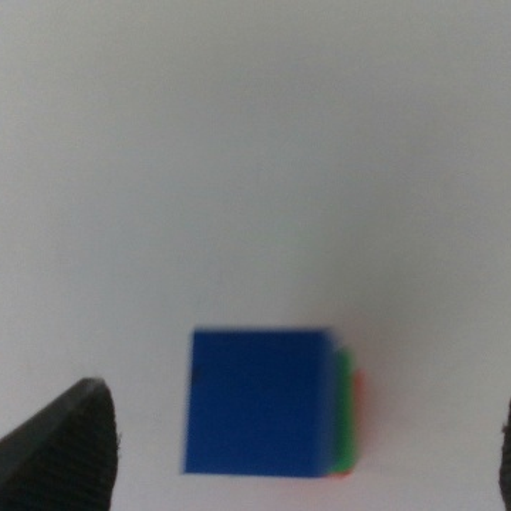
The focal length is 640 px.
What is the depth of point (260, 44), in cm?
41.1
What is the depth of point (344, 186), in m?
0.383
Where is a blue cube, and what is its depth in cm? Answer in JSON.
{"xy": [261, 413], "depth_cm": 21.3}
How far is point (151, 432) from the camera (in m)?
0.368
